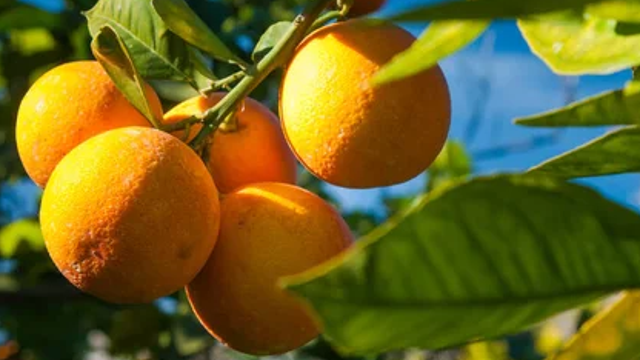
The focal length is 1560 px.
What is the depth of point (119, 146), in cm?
62.2
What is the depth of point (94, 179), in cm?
61.5
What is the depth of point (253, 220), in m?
0.64
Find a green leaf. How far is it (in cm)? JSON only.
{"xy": [490, 265], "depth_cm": 45.1}
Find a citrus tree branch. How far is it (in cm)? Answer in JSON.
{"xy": [294, 36], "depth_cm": 67.1}
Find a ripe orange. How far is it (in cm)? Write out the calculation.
Location: (130, 216)
Opposite edges: (51, 254), (210, 176)
Size in pixels = √((210 − 51)² + (254 − 176)²) = 177 px
Actual size ≈ 7.0 cm
Depth = focal length × actual size / size in pixels = 1560 × 7.0 / 177 = 61.7 cm
